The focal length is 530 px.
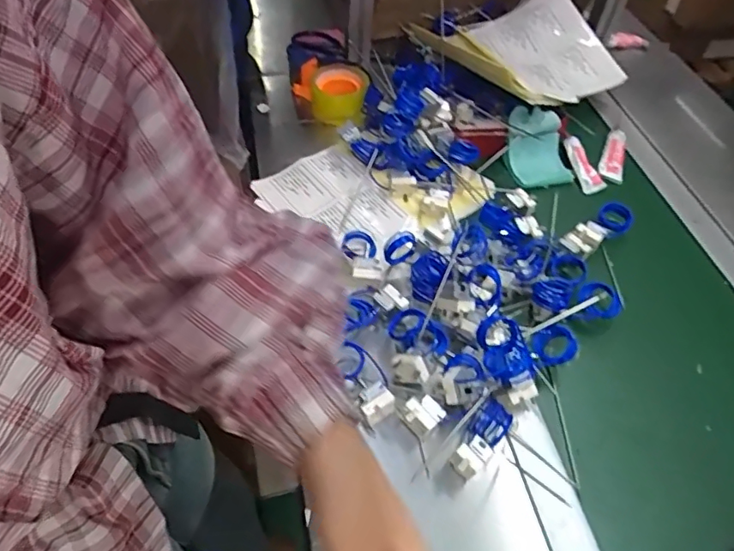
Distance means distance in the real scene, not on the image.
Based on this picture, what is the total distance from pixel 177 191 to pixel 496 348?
419 millimetres

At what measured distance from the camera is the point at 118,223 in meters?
0.268

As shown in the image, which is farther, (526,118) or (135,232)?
(526,118)

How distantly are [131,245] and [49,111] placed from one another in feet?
0.234

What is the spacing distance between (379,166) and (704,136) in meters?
0.849

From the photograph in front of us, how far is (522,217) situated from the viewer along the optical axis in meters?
0.758

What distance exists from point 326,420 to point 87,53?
0.734ft

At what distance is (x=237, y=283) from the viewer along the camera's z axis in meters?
0.301

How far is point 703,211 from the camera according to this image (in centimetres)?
84.9

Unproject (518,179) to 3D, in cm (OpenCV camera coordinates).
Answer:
(23.9, -15.1, 84.4)

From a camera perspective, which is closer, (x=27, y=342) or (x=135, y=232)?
(x=27, y=342)

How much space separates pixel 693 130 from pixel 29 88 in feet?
4.369

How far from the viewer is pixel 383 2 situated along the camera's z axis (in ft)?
3.366

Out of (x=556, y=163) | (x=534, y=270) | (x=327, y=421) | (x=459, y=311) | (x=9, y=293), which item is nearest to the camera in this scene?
(x=9, y=293)

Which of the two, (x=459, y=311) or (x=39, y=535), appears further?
(x=459, y=311)

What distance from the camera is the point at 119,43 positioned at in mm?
253

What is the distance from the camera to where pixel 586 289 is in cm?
66.4

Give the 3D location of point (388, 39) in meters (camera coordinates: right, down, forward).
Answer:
(0.040, -0.451, 1.023)

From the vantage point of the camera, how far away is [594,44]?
91.2 cm

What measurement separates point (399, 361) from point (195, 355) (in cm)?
32.1

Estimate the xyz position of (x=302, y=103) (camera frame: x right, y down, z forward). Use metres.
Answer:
(-0.111, -0.294, 0.911)

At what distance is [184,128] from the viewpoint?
28.2 cm

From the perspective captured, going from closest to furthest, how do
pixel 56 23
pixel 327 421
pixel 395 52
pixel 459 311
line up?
pixel 56 23, pixel 327 421, pixel 459 311, pixel 395 52
